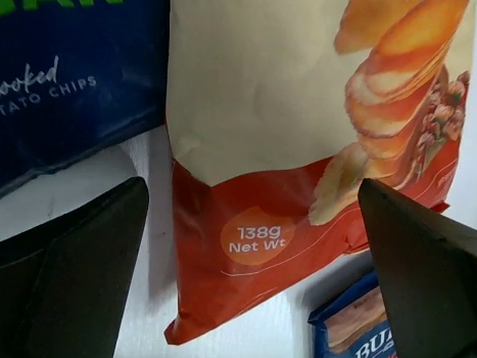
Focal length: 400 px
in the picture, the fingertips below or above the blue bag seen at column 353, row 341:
above
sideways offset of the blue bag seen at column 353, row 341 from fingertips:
right 0.066m
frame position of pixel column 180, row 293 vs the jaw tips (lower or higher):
lower
